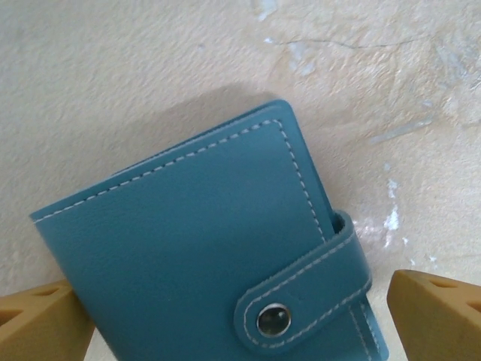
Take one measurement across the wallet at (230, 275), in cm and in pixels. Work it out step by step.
Physical span ≈ 7.3 cm
Edge pixels: (103, 336), (351, 219)
Apparent span = √((351 − 103)² + (336 − 219)²) = 274 px
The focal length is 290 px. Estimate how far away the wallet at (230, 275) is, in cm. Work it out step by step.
Distance = focal length × physical span / apparent span = 290 × 7.3 / 274 = 7.7 cm
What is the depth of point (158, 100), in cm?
8.8
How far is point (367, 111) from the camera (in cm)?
9.8
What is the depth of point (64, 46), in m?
0.082
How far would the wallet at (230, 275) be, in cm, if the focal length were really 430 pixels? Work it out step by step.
Distance = focal length × physical span / apparent span = 430 × 7.3 / 274 = 11.5 cm
